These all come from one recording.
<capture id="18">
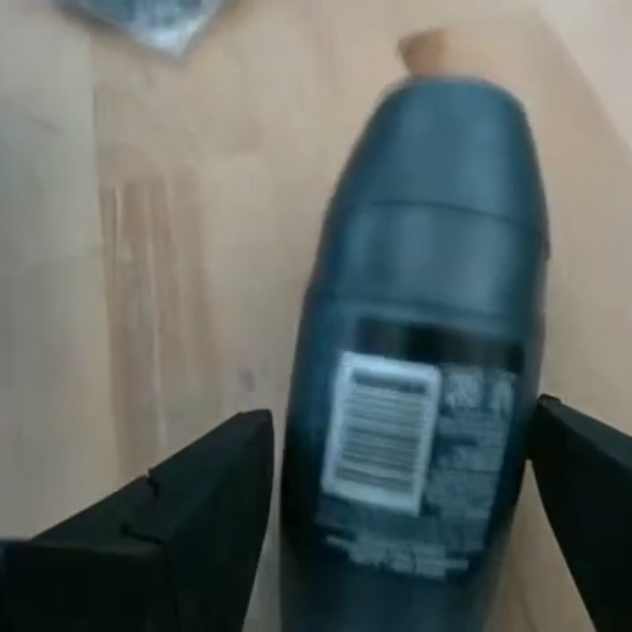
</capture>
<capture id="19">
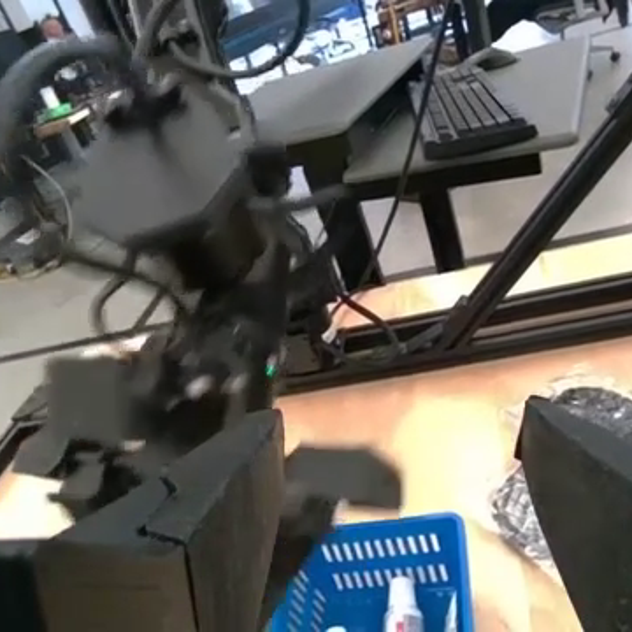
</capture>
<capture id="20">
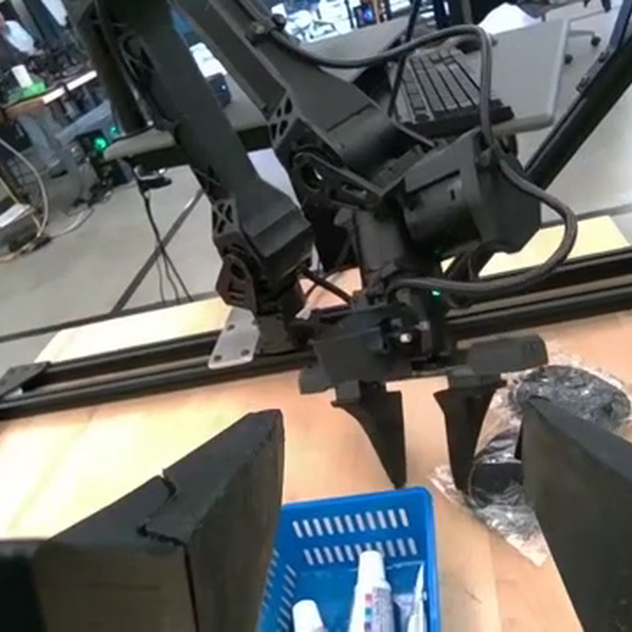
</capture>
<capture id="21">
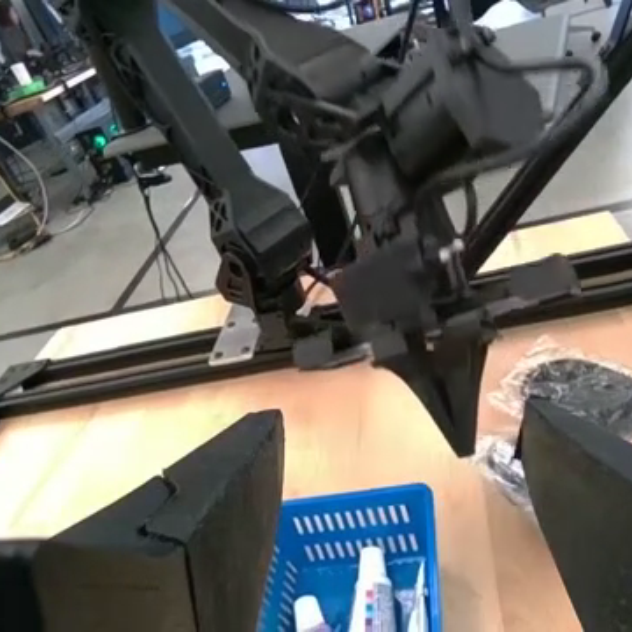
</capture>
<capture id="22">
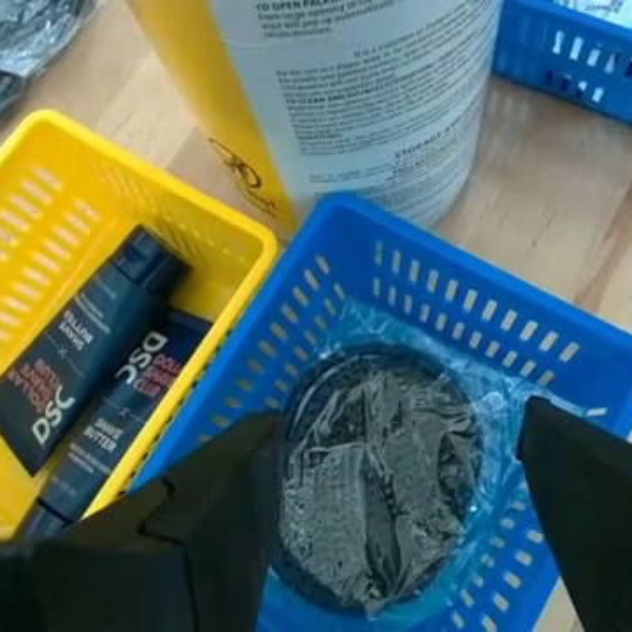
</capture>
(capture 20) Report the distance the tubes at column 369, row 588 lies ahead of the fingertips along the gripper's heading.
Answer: Approximately 165 mm.
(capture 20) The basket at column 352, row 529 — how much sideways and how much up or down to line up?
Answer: Jog 8 mm left and 190 mm down.
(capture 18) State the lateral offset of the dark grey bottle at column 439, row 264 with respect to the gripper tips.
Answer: Best guess: 5 mm right.
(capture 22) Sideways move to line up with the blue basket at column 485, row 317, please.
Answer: About 36 mm right.
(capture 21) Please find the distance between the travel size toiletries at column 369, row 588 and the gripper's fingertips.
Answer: Roughly 263 mm.
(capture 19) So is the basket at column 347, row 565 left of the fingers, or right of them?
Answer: I'd say left.
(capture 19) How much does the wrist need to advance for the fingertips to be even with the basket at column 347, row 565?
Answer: Estimated 191 mm.
